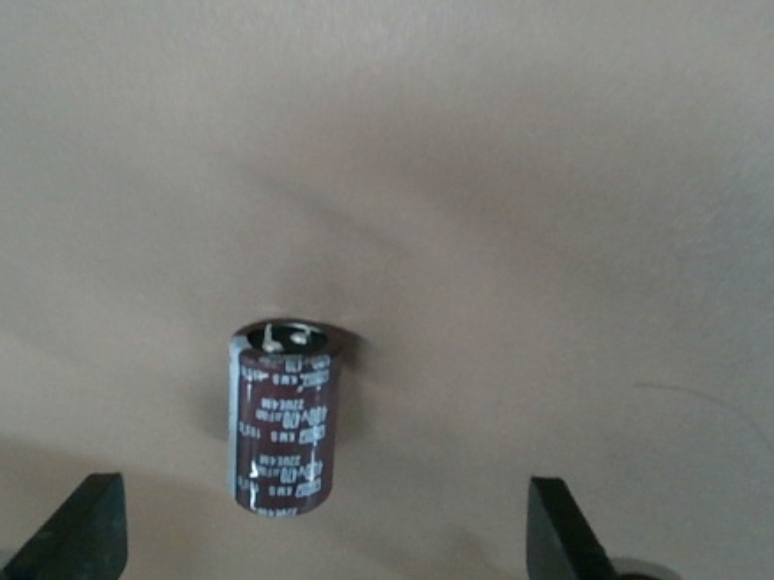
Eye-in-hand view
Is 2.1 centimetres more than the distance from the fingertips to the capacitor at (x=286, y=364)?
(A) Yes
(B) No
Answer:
B
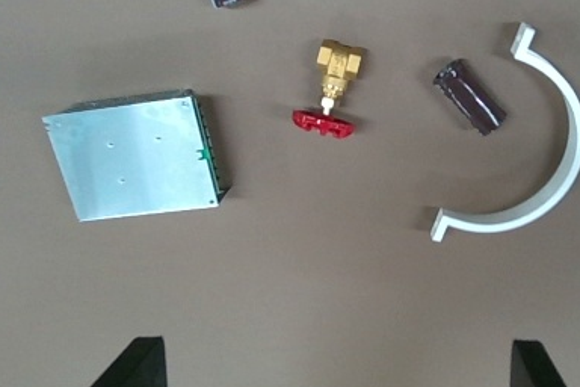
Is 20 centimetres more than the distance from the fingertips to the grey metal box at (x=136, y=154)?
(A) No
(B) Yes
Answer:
A
